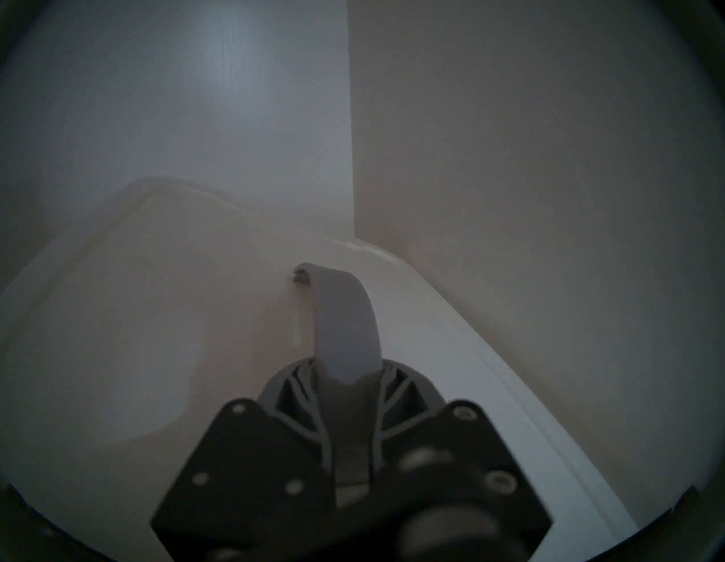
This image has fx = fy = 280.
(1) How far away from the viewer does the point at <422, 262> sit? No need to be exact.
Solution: 31 centimeters from the camera.
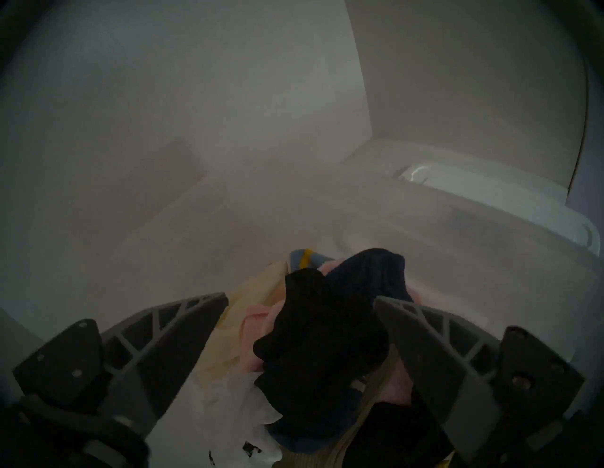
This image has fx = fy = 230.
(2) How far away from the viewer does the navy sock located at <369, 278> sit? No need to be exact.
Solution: 20 centimeters from the camera.
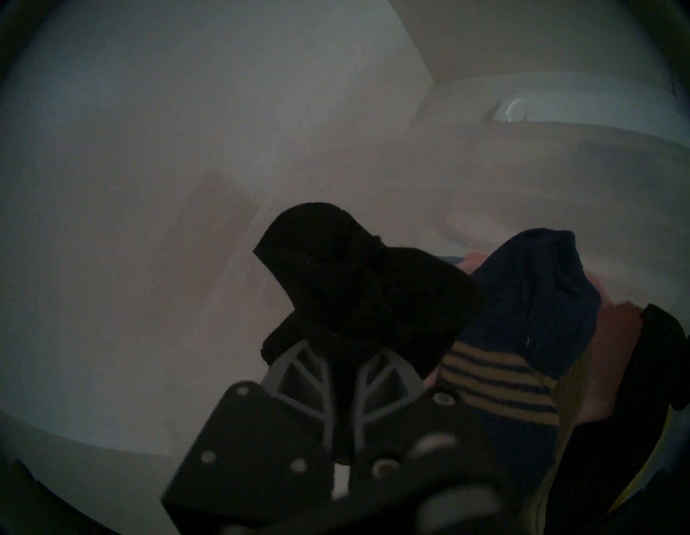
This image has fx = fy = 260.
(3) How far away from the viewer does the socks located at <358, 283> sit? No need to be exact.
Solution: 11 centimeters from the camera.
